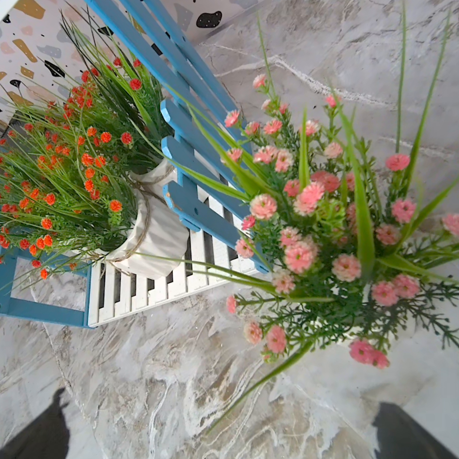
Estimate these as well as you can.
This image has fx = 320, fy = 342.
Input: In this image, how far are the gripper's fingertips from the pink plant seen at (x=347, y=268), in centimeters? Roughly is fine. Write numbers in words.
Output: Seven centimetres
